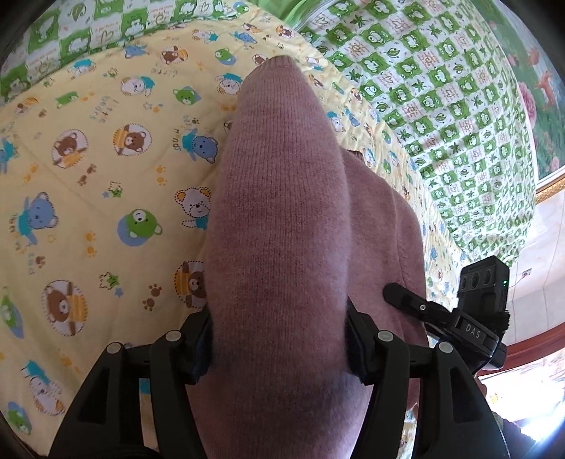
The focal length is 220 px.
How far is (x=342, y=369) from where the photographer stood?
0.078 metres

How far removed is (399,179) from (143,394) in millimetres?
471

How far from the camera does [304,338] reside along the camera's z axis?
0.253ft

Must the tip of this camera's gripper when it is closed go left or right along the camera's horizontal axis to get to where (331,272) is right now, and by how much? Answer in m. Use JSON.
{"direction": "right", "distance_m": 0.023}

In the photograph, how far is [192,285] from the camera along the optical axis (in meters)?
0.135

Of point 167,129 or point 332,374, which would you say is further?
point 167,129

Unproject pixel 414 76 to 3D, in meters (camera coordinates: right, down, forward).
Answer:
(0.263, -0.311, 0.272)

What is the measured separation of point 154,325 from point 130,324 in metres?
0.016

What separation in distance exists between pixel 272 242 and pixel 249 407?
7.1cm

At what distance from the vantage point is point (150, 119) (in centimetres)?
14.0

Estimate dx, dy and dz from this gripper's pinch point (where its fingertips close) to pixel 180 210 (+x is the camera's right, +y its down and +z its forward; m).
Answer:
(-0.070, -0.053, 0.013)

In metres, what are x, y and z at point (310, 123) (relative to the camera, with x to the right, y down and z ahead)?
(0.019, -0.069, 0.118)

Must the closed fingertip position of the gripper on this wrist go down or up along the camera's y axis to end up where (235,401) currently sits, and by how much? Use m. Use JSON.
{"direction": "down", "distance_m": 0.034}

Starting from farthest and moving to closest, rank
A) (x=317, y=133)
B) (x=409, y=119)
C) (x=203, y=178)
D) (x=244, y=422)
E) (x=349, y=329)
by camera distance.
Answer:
1. (x=409, y=119)
2. (x=203, y=178)
3. (x=317, y=133)
4. (x=349, y=329)
5. (x=244, y=422)

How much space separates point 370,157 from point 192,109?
272 millimetres

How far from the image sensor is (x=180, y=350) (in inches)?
2.67

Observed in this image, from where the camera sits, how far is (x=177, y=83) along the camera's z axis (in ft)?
0.518

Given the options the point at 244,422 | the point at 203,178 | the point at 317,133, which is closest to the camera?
the point at 244,422

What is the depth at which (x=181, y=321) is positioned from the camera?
124 millimetres

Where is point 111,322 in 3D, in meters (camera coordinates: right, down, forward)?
(-0.101, 0.052, 0.094)

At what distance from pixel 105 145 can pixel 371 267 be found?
0.236 meters

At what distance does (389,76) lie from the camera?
0.298m

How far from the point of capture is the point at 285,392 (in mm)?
69

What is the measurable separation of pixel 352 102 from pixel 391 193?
228mm

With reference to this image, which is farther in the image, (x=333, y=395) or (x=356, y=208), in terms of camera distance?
(x=356, y=208)

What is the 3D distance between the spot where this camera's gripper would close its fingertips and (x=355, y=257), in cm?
7.1

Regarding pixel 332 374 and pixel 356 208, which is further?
pixel 356 208
